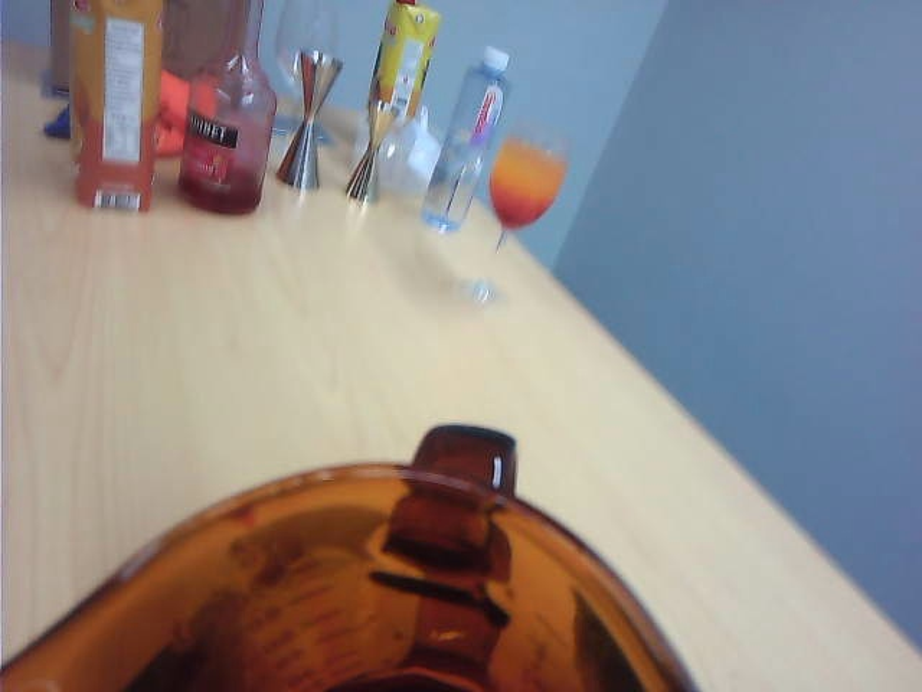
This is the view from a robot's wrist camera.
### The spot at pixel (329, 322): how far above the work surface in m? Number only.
0.000

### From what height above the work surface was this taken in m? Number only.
0.334

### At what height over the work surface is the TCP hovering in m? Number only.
0.254

